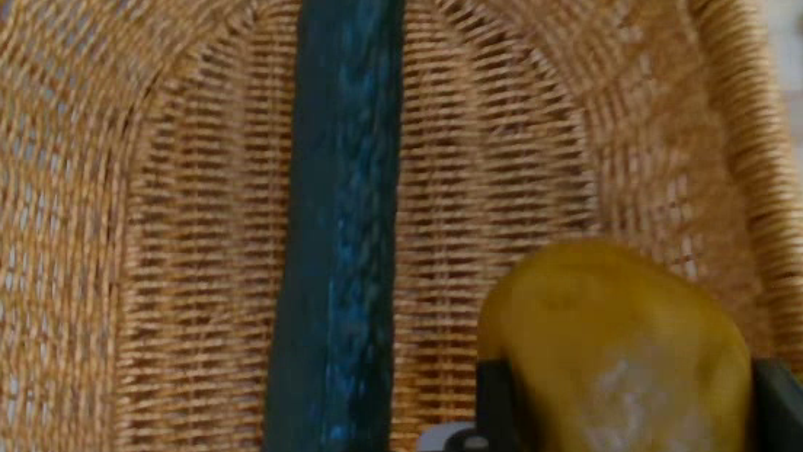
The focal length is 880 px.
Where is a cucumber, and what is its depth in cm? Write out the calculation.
Pixel: (342, 223)
Opposite edges: (288, 233), (394, 243)
Apparent size = √((394 − 288)² + (243 − 233)²) = 106 px
Real size ≈ 3.4 cm
Distance from the camera = focal length × real size / apparent size = 880 × 3.4 / 106 = 28.2 cm
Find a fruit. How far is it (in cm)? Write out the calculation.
Pixel: (633, 384)
Opposite edges: (531, 413), (751, 377)
Apparent size = √((751 − 531)² + (413 − 377)²) = 223 px
Real size ≈ 4.3 cm
Distance from the camera = focal length × real size / apparent size = 880 × 4.3 / 223 = 17.0 cm
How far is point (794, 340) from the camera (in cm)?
25.0
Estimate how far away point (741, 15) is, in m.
0.280
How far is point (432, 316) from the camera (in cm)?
32.1
